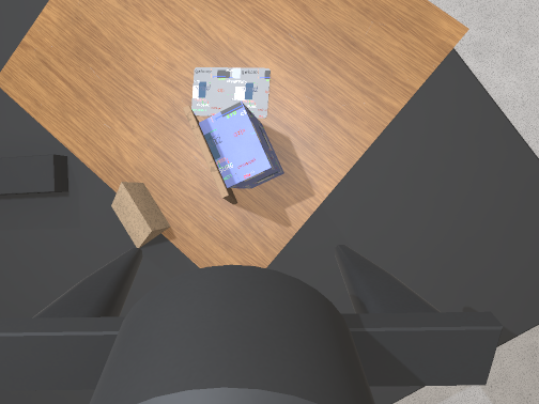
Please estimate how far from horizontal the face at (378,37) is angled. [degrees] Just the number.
0

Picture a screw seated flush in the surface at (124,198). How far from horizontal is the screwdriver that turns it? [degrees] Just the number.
44

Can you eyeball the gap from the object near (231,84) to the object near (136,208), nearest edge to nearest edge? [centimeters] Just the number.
10

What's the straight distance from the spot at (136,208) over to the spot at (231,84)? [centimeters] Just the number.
17

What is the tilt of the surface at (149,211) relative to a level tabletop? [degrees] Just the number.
90

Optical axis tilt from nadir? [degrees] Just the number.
8

